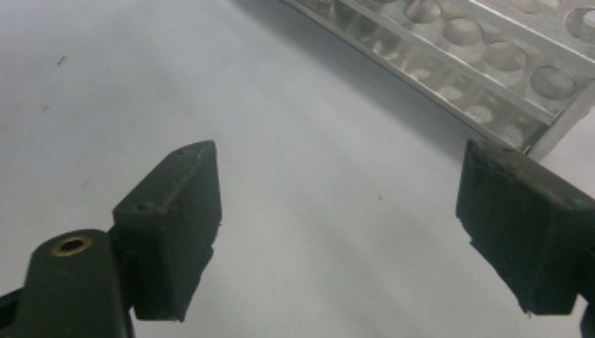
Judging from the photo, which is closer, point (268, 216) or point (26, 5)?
point (268, 216)

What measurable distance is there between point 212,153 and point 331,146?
0.365 feet

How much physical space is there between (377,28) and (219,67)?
0.101m

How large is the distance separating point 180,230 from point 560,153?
0.630 feet

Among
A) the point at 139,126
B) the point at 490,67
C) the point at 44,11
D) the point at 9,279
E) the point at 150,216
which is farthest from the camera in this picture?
the point at 44,11

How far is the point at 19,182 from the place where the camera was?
212 millimetres

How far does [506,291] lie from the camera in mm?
156

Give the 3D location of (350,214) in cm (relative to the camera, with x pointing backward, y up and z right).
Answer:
(-18.1, -2.3, 2.6)

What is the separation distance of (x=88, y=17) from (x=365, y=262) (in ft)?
0.861

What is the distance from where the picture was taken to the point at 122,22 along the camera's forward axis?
268mm

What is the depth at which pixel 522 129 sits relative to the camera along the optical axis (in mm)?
165

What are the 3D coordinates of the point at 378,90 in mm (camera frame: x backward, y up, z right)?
(-215, 46, 48)

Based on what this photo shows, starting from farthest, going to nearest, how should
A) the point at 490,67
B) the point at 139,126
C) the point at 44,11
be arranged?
the point at 44,11 → the point at 139,126 → the point at 490,67

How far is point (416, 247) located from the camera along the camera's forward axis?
0.170 metres

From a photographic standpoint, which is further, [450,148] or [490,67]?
[450,148]

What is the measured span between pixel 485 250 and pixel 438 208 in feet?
0.298

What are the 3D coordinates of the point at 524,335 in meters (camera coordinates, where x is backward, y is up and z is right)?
(-0.147, -0.069, 0.094)

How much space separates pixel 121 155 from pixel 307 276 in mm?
127

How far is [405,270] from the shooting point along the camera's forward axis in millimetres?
165

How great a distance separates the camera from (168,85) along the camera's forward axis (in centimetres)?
23.5

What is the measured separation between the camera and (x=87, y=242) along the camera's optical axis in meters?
0.070

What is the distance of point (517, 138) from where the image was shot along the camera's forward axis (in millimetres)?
171

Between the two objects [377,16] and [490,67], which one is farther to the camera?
[377,16]
